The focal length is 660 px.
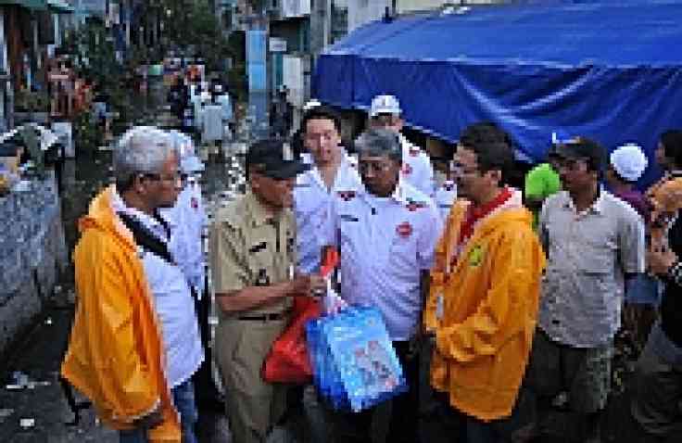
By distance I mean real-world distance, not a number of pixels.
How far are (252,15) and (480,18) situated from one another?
77.3ft

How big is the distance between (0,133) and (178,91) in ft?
29.7

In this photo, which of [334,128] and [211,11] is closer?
[334,128]

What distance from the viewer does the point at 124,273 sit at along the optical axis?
2.35 metres

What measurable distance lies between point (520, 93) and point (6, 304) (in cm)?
472

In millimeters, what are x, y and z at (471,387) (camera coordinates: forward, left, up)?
(2732, -537, -685)

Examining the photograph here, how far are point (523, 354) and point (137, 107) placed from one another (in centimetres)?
2171

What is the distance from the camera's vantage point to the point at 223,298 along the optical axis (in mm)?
2820

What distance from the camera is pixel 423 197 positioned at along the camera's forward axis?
3.21 meters

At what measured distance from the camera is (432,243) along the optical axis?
10.5 ft

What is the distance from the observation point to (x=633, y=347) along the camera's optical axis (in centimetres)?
467

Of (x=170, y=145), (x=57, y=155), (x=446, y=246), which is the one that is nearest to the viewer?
(x=170, y=145)

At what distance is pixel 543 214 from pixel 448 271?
100 cm

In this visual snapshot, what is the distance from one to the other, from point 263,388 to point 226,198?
25.5ft

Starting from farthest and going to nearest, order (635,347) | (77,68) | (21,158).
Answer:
(77,68)
(21,158)
(635,347)

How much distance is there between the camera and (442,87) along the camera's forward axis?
791cm

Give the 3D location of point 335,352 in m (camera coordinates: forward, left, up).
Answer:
(2.73, 0.02, -0.54)

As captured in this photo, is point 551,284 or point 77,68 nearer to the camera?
point 551,284

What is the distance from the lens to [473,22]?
9.40 m

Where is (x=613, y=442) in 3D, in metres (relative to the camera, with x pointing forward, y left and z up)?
(3.85, -1.59, -1.28)

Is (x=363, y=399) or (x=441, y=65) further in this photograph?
(x=441, y=65)

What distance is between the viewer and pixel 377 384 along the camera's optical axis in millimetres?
2807

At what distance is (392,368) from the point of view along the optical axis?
2.87m
